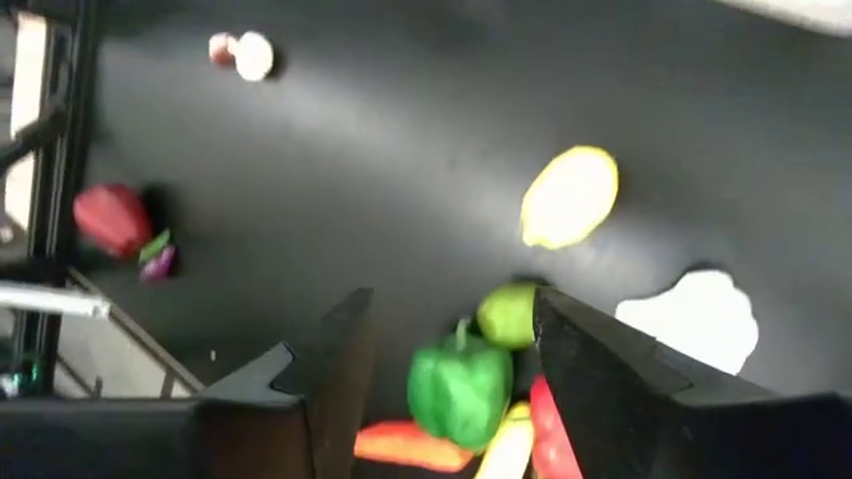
(1) Output the position of the lemon relative to the camera: x, y, z in metres, axes x right, y down, z forward.
Solution: (0.091, -0.025, 0.268)
(2) Identify the green pepper and give its position relative to the camera as x, y, z in metres, using the axes x right, y down, z forward.
Solution: (0.025, 0.101, 0.294)
(3) Tell me the coordinates of the white garlic in the camera's frame of reference, where the axes are x right, y down, z forward, in metres.
Solution: (0.152, 0.046, 0.243)
